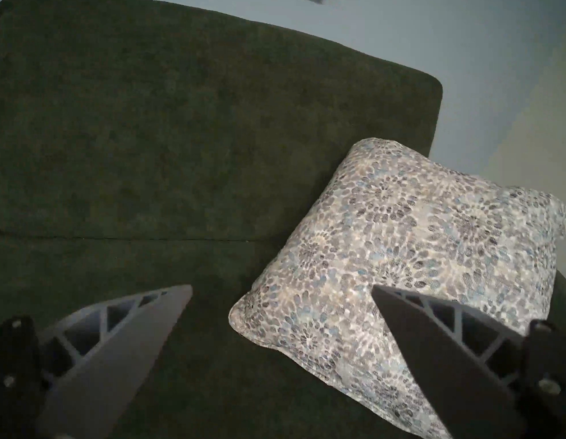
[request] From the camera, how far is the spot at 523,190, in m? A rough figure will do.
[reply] about 0.36 metres
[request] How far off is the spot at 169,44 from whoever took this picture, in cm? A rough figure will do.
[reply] about 42 centimetres
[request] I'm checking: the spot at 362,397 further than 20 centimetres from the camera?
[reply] yes
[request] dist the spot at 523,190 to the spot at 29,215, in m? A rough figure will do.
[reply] about 0.82 metres
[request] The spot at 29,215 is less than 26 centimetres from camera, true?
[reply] no
